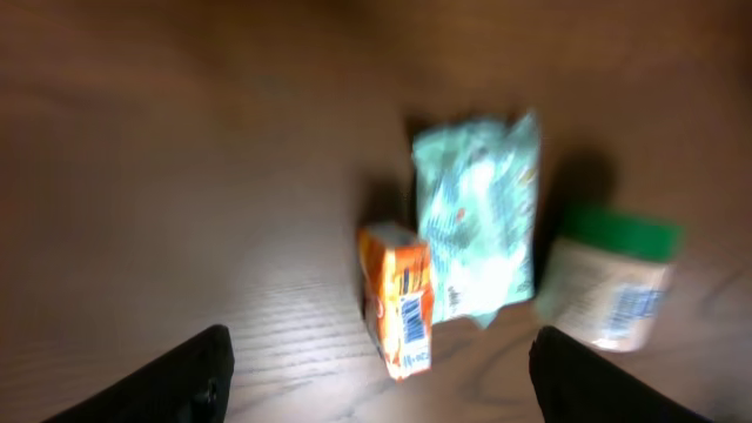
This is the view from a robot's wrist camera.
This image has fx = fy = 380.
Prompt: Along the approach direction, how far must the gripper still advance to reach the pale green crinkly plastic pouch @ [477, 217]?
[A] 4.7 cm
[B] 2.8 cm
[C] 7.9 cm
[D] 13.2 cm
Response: [D]

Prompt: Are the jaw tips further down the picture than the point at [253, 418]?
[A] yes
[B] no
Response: [B]

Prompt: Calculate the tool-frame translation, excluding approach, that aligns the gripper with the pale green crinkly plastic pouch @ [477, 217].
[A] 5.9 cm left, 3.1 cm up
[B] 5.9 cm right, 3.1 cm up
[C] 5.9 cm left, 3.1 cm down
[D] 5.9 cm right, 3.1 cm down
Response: [D]

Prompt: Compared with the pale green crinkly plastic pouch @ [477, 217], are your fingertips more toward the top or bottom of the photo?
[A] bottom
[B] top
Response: [A]

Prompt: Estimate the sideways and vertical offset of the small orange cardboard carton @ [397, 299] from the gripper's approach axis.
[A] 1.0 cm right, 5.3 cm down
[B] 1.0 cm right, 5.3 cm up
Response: [A]

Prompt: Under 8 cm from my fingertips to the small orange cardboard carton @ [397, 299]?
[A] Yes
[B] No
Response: [B]

